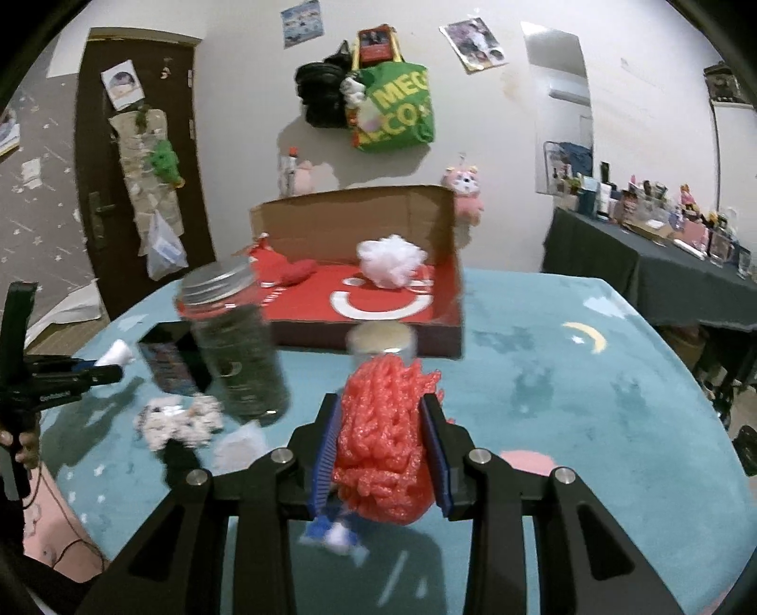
### Which is more close to camera, the white striped plush or the metal lid?
the metal lid

### Farther one, the white puff or the dark patterned box?
the white puff

### What does the white puff measure across, in centimetres?
9.3 centimeters

### From the camera, how far is the red soft ball, in centimetres?
45.3 centimeters

